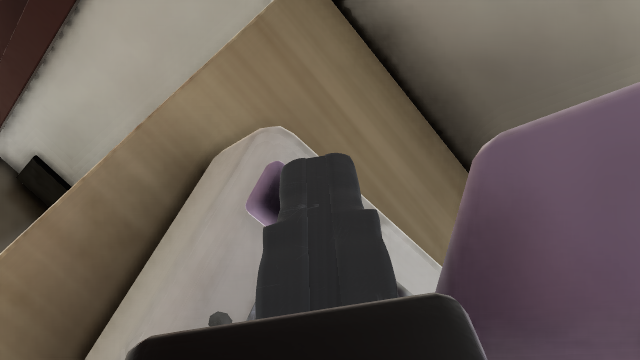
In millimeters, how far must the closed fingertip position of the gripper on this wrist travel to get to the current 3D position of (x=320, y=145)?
185

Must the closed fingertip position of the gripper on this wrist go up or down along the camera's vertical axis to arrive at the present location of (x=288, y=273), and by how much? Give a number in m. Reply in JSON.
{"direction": "down", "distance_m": 0.018}

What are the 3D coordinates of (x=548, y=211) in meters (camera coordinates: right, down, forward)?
(0.057, 0.008, 0.138)

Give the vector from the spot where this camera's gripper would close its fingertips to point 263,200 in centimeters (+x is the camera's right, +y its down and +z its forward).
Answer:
(-1.7, 0.6, -0.3)

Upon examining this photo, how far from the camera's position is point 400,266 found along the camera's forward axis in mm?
276

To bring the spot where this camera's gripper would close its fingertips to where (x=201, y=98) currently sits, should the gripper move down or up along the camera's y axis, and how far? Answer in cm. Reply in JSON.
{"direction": "up", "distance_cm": 4.5}

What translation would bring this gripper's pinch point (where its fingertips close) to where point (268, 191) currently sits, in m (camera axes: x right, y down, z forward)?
(-0.016, 0.003, -0.001)

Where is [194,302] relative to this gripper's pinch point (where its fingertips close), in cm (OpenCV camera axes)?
(-4.6, 4.5, 3.6)

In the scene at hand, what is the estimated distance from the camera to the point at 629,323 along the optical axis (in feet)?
0.347

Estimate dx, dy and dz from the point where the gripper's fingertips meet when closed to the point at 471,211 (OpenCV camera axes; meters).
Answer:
(0.044, 0.009, -0.007)

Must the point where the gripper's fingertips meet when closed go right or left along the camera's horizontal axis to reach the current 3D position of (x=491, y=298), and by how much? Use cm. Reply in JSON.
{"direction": "right", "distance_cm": 4.1}

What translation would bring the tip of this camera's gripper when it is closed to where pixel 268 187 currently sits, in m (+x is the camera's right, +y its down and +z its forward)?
(-0.016, 0.002, -0.001)

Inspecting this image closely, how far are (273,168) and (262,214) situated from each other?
15mm

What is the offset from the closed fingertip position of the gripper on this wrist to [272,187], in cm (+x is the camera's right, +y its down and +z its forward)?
(-1.4, 0.2, 0.0)

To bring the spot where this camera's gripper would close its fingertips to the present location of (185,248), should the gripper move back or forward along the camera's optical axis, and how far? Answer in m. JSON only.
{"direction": "forward", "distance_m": 0.052}

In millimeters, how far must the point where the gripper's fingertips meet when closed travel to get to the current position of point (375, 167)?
214

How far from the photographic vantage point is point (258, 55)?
1.112 feet

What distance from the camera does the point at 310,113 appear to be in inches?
13.93
